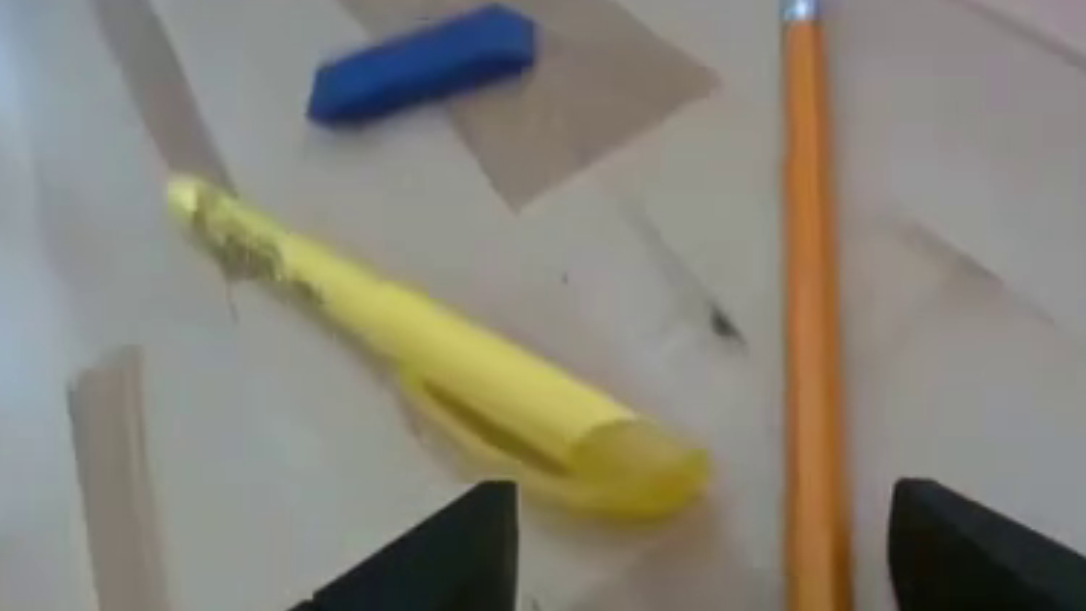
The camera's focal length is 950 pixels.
The yellow pen at 528,418 stays where it is. Does the blue eraser at 461,53 need to move up or down in the image to get there?
[A] down
[B] up
Answer: A
With respect to the camera, is the yellow pen at 528,418 moved farther or closer when it's brought to the blue eraser at 461,53?
[A] farther
[B] closer
Answer: A
